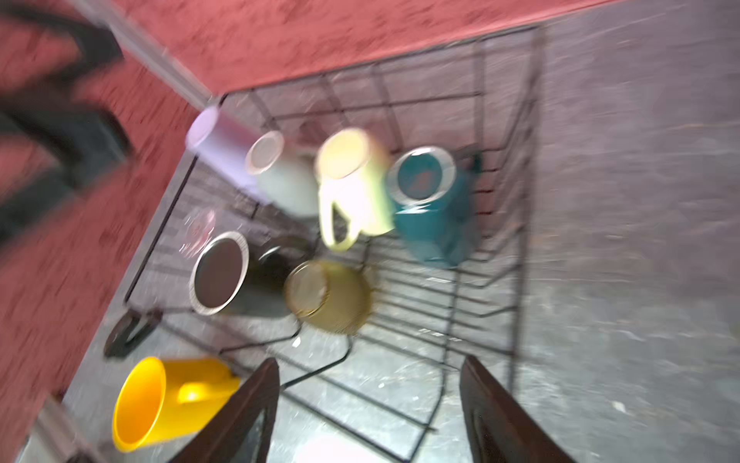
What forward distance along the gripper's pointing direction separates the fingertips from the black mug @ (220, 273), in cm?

approximately 15.9 cm

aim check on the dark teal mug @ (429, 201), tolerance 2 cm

no

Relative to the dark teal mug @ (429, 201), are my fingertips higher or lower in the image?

lower

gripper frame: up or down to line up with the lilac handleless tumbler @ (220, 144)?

up

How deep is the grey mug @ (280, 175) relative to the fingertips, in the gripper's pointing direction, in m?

approximately 0.231 m

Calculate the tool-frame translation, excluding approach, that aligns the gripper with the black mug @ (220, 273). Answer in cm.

left 15.4 cm / down 7.4 cm

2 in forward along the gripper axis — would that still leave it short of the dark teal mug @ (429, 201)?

yes

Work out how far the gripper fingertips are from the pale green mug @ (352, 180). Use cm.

approximately 17.1 cm

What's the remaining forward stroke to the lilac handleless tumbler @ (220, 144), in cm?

approximately 27.7 cm

